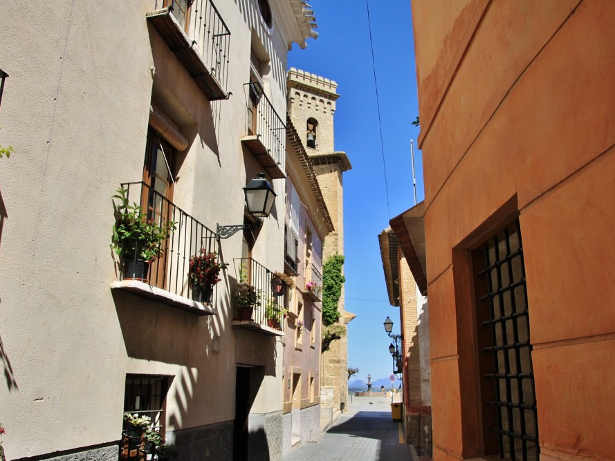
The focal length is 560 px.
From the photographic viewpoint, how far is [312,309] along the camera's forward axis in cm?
2209

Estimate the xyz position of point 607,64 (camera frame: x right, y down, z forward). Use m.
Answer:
(1.35, -0.75, 2.55)

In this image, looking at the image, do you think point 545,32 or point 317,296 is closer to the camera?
point 545,32

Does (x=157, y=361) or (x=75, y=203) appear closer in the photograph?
(x=75, y=203)

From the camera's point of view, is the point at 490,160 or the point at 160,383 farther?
the point at 160,383

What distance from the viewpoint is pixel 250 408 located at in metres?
10.2

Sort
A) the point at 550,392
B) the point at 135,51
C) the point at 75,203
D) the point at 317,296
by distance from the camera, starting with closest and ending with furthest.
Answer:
the point at 550,392 → the point at 75,203 → the point at 135,51 → the point at 317,296

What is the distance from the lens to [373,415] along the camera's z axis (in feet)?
122

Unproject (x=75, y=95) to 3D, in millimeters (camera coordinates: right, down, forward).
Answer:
(-2095, -1216, 4994)

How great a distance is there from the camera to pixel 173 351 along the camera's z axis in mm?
6729

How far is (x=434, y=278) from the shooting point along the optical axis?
5.84 m

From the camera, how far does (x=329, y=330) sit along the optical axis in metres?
28.6

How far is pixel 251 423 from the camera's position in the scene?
10.1 metres

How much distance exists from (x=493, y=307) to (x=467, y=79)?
189cm

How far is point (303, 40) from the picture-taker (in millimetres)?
13711

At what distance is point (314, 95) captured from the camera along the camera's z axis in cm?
4080

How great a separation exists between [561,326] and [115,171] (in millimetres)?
4379

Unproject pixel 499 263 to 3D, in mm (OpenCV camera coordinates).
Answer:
(1461, 253, 4285)

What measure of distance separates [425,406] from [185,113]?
495 inches

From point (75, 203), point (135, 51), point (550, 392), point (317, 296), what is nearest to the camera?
point (550, 392)

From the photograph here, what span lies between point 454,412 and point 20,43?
15.2 feet

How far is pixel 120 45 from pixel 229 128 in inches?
133

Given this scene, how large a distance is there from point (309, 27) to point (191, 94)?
6823 millimetres
